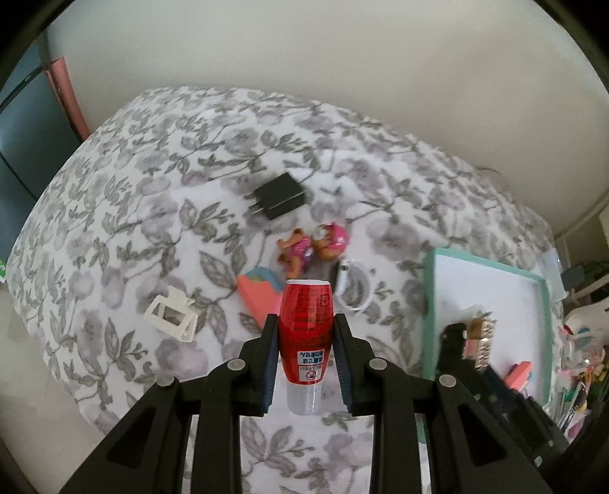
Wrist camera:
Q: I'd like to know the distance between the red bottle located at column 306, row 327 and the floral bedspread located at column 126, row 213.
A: Straight-line distance, the red bottle located at column 306, row 327 to the floral bedspread located at column 126, row 213: 13.2in.
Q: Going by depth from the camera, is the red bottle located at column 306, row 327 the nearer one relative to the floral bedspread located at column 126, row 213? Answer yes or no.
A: Yes.
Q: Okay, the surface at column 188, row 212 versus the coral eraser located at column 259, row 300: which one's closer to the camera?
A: Between the coral eraser located at column 259, row 300 and the surface at column 188, row 212, the nearer to the camera turns out to be the coral eraser located at column 259, row 300.
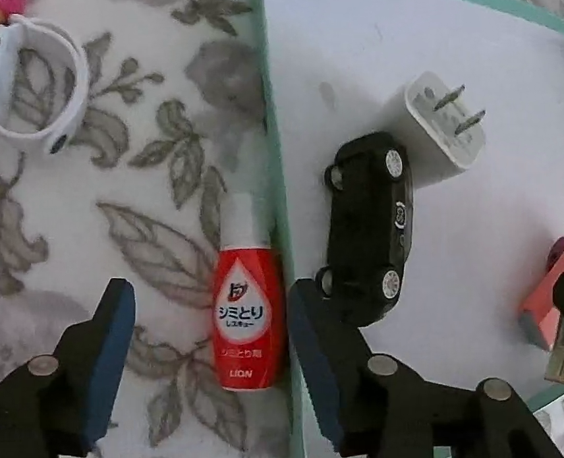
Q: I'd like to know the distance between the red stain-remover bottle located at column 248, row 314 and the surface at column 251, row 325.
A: Straight-line distance, the red stain-remover bottle located at column 248, row 314 to the surface at column 251, row 325: 0.2in.
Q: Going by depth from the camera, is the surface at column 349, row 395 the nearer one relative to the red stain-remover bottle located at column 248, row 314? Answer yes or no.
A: Yes.
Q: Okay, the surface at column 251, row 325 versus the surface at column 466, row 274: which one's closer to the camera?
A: Between the surface at column 466, row 274 and the surface at column 251, row 325, the nearer to the camera turns out to be the surface at column 251, row 325.
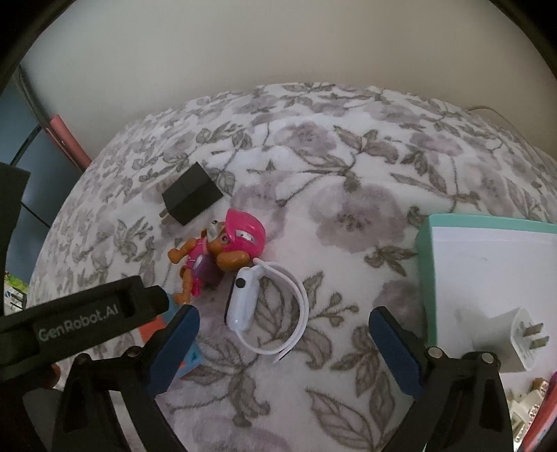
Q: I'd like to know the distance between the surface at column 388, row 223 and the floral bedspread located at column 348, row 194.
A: Straight-line distance, the surface at column 388, row 223 to the floral bedspread located at column 348, row 194: 1.5in.
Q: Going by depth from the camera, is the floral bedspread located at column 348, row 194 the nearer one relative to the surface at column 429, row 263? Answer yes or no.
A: No.
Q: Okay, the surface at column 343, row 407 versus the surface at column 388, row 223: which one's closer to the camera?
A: Between the surface at column 388, row 223 and the surface at column 343, row 407, the nearer to the camera turns out to be the surface at column 343, row 407.
